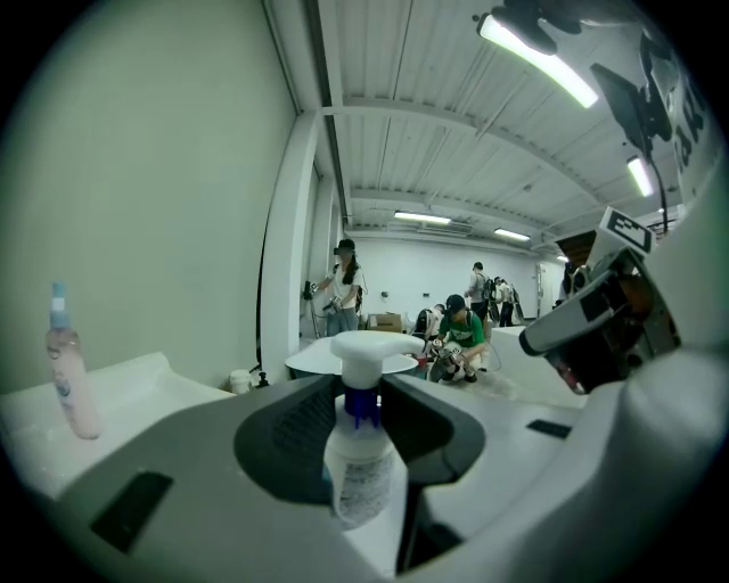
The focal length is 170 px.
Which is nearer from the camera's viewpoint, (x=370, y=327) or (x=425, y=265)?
(x=370, y=327)

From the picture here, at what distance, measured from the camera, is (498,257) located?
12.809ft

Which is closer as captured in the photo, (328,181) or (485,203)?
(328,181)

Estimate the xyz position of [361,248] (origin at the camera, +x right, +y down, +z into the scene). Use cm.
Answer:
(-0.4, -102.9, 397.3)

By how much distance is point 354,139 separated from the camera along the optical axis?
1682 mm

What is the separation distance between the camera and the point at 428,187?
2539 millimetres

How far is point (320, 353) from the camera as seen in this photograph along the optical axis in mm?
1204

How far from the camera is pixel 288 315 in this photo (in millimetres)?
1005

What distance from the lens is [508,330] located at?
1.767 metres

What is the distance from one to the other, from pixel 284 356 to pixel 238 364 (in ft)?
0.953

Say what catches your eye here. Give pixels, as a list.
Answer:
- pump bottle [362, 479]

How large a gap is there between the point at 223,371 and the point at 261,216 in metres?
0.872

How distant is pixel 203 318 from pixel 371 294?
353.5cm

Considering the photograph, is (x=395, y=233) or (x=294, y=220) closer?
(x=294, y=220)

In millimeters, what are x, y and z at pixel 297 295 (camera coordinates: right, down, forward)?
(-447, 22, 1159)

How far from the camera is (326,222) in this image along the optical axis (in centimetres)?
202.7

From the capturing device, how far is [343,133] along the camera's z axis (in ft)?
4.693

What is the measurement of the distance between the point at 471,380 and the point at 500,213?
3298 millimetres
